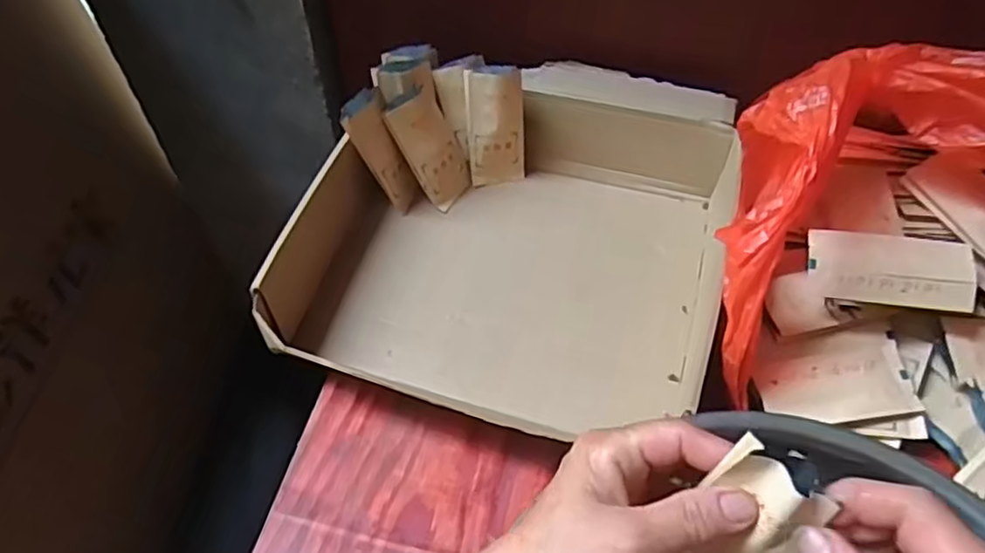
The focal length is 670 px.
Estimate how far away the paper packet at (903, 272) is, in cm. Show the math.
Edge pixels: (807, 261), (976, 279)
Physical span ≈ 12.3 cm
Span in pixels = √((976 − 807)² + (279 − 261)²) = 170 px
Distance from the camera = focal length × physical span ÷ span in pixels = 670 × 12.3 ÷ 170 = 48.5 cm
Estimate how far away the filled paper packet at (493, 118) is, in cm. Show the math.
Edge pixels: (491, 65), (498, 184)
Physical span ≈ 11.2 cm
Span in pixels = √((498 − 491)² + (184 − 65)²) = 119 px
Distance from the camera = focal length × physical span ÷ span in pixels = 670 × 11.2 ÷ 119 = 63.1 cm
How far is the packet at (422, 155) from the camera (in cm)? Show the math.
Edge pixels: (403, 94), (456, 200)
Physical span ≈ 11.0 cm
Span in pixels = √((456 − 403)² + (200 − 94)²) = 119 px
Distance from the camera = focal length × physical span ÷ span in pixels = 670 × 11.0 ÷ 119 = 61.9 cm
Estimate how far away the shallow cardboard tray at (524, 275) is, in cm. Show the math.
Edge pixels: (250, 287), (721, 287)
Physical span ≈ 40.6 cm
Span in pixels = 721 − 250 = 471 px
Distance from the camera = focal length × physical span ÷ span in pixels = 670 × 40.6 ÷ 471 = 57.8 cm
